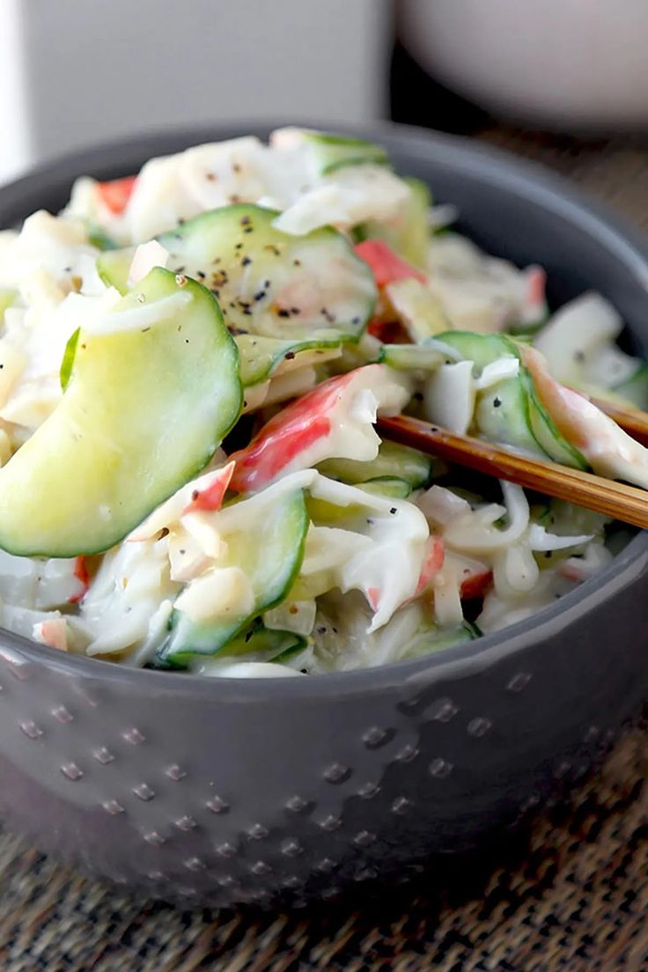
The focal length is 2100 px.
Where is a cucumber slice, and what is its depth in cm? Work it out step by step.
Pixel: (266, 274)
Opposite edges: (101, 254), (375, 299)
Span in pixels = sqrt((375 - 101)^2 + (299 - 254)^2) = 278 px
Real span: about 4.4 cm
Distance = focal length * real span / span in pixels = 2100 * 4.4 / 278 = 33.2 cm
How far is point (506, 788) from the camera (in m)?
0.296
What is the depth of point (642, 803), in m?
0.333
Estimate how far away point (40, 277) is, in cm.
32.9
